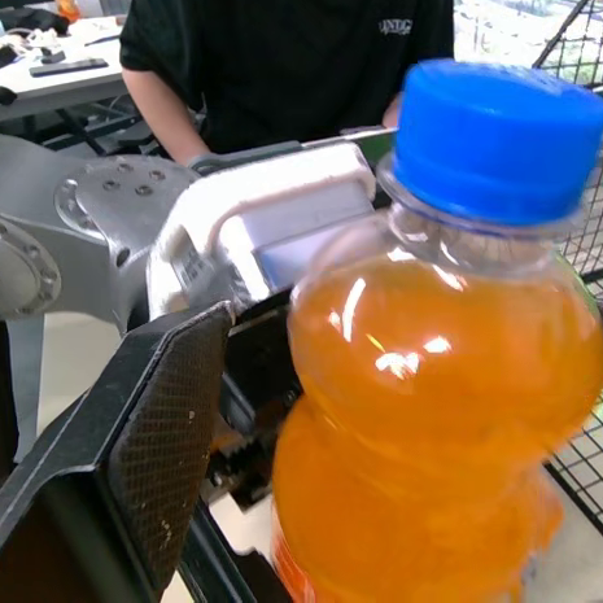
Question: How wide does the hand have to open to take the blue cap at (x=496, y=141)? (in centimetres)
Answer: ~2.7 cm

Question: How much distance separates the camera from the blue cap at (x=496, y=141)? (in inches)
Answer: ~2.5 in

